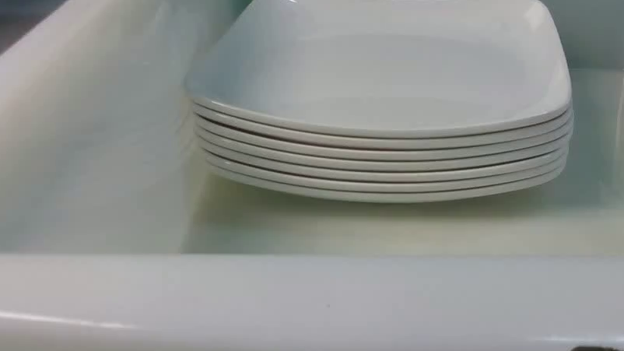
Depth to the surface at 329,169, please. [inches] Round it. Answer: roughly 15 in
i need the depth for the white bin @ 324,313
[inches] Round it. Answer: roughly 6 in
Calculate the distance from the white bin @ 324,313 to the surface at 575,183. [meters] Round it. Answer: roughly 0.35 m
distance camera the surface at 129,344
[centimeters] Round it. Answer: roughly 14 cm
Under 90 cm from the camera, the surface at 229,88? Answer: yes
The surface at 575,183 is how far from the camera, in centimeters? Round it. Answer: roughly 45 cm
